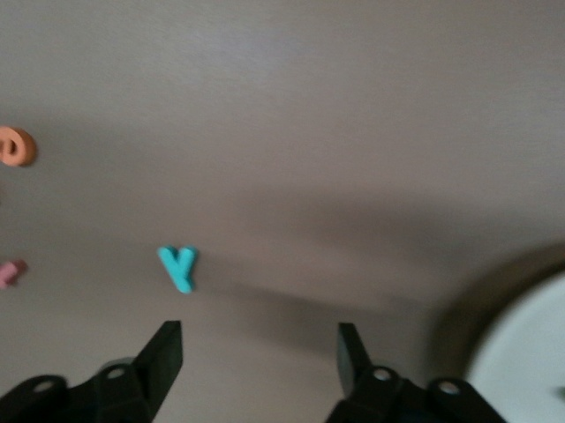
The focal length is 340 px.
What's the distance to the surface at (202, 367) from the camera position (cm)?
25.7 cm
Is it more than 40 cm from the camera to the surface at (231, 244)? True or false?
False
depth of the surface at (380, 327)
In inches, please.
9.2 in
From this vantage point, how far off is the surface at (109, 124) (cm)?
22.3 cm
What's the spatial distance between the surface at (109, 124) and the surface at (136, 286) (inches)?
4.5 in
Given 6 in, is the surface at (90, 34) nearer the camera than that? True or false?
False
